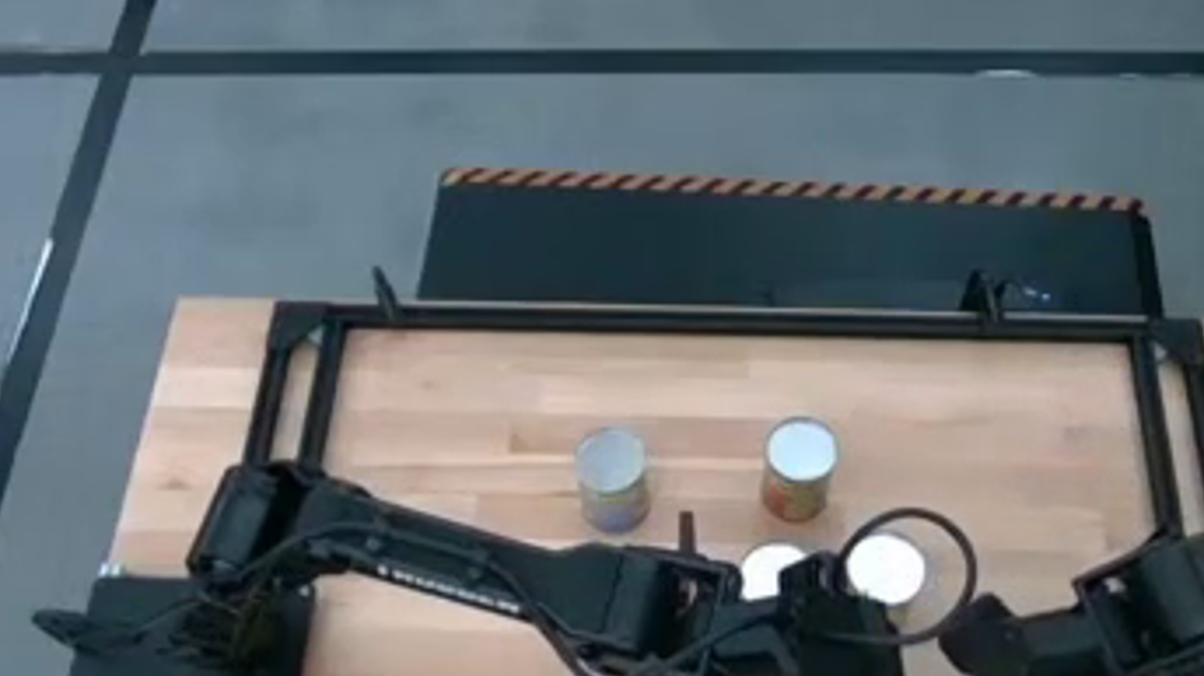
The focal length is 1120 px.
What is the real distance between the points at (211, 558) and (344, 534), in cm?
9.7
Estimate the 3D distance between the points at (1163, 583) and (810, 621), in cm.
23.6
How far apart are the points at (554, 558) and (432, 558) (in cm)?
7.2
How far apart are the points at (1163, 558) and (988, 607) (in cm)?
18.9
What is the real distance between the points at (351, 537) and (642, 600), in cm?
17.4
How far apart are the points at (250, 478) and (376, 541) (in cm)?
11.3
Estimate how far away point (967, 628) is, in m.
0.863
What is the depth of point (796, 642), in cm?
64.3
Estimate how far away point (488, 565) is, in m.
0.664
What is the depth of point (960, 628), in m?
0.862
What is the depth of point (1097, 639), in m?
0.734
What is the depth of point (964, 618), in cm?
86.8
